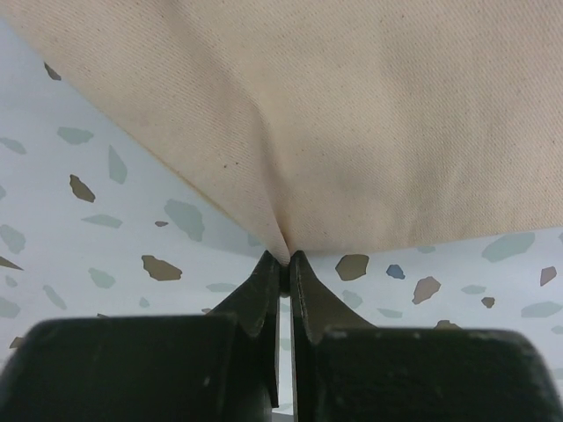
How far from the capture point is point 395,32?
0.303ft

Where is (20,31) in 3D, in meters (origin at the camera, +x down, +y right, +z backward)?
(-0.049, -0.071, -0.090)

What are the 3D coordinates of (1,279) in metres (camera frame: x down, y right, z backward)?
(0.030, -0.136, -0.161)

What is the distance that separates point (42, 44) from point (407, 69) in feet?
0.33

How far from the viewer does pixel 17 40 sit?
0.10 metres

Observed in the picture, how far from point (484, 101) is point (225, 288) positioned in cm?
12.8

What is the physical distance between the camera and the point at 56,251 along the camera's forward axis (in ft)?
0.49

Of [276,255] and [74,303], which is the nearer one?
[276,255]

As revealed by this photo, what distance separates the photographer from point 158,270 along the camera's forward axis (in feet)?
0.51

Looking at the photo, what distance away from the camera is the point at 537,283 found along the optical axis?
161mm

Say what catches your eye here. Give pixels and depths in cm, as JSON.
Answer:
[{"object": "cloth wrap", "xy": [352, 114], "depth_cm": 10.7}]

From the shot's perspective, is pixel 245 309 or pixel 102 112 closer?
pixel 245 309

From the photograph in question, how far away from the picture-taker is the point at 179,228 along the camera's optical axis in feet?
0.46

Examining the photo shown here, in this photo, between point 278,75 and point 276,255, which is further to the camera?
point 276,255

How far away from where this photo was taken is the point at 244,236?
14.2 cm

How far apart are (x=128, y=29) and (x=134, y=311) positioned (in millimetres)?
136

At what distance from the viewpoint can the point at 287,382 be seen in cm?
22.7

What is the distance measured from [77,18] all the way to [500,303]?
0.669 feet
